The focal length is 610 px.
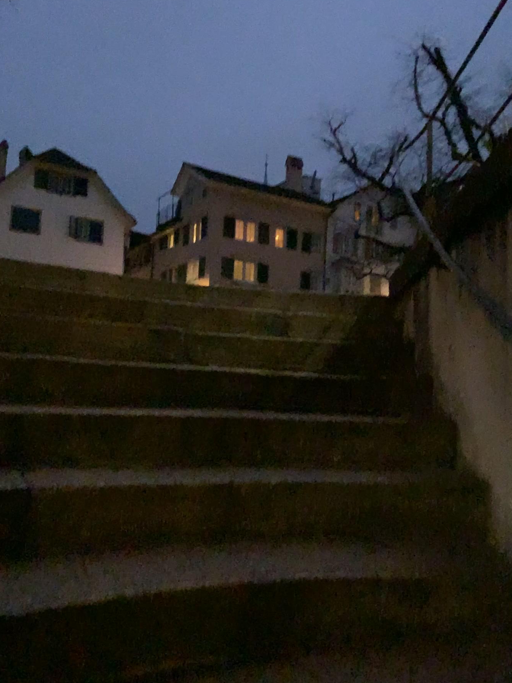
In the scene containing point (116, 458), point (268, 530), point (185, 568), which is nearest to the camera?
point (185, 568)

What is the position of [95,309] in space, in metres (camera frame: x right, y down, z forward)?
(-0.74, -0.15, 2.84)

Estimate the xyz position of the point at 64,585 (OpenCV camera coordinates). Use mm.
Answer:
(-437, 556, 1399)

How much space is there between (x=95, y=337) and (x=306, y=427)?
3.24 ft

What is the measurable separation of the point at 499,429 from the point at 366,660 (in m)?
0.77

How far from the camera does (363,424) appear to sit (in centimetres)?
235

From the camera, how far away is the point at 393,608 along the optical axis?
1525 mm

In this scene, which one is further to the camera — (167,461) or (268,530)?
(167,461)

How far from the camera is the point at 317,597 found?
150 cm

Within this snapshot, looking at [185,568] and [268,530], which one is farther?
[268,530]

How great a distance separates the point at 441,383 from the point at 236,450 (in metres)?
0.86

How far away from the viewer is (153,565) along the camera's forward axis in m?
1.57

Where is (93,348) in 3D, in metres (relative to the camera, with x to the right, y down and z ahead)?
(-0.67, 0.03, 2.53)

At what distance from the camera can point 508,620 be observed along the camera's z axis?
153 cm

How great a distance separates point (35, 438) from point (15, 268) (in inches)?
54.5

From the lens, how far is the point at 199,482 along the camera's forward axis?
1765 millimetres

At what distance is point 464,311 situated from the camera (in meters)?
2.07

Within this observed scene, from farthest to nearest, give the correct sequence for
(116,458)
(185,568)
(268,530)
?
1. (116,458)
2. (268,530)
3. (185,568)

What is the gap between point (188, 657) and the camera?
1.35 metres

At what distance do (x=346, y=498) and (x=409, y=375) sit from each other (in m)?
0.99

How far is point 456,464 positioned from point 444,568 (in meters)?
0.45

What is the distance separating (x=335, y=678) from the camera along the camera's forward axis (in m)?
1.35
